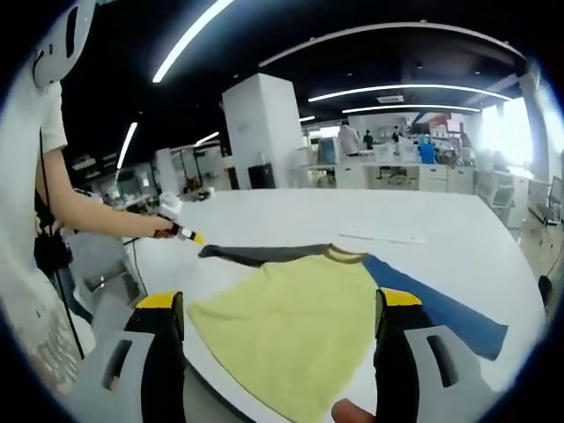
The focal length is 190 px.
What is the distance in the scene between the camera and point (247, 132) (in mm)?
3177

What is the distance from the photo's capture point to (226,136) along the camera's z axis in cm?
371.4

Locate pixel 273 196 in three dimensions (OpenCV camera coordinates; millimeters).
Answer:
(-34, -115, 1315)

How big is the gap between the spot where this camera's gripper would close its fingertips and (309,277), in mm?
338

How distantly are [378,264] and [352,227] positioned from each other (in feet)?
0.82

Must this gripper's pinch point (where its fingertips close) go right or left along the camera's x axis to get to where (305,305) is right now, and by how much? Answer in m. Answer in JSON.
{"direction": "right", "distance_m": 0.045}

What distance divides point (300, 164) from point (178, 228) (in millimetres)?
2606

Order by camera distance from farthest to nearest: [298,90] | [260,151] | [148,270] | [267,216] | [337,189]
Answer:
1. [298,90]
2. [260,151]
3. [337,189]
4. [267,216]
5. [148,270]

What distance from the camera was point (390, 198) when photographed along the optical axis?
2.786ft

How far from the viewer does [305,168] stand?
2.77m

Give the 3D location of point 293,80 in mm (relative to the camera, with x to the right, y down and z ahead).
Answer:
(350, -2984, 3458)

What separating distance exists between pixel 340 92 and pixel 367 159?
10.223ft

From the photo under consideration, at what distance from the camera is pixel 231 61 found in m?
2.28

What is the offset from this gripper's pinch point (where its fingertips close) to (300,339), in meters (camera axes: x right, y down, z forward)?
(0.029, 0.170, 0.146)

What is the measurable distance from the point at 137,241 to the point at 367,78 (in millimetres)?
5241

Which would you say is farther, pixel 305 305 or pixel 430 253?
pixel 430 253

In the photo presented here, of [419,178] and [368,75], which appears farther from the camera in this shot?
[368,75]

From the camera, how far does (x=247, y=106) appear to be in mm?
2971

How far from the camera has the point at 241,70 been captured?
8.614 feet

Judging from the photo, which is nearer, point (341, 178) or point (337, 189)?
point (337, 189)

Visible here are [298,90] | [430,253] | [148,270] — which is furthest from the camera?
[298,90]

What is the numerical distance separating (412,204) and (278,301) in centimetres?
76.7

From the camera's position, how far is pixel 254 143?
3.17 m

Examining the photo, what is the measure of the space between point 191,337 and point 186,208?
1.39m

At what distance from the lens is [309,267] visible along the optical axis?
18.77 inches

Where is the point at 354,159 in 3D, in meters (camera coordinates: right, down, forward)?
(1.162, -0.800, 2.606)

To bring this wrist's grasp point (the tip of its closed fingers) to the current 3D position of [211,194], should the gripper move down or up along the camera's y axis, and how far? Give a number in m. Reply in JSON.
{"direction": "up", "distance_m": 0.234}
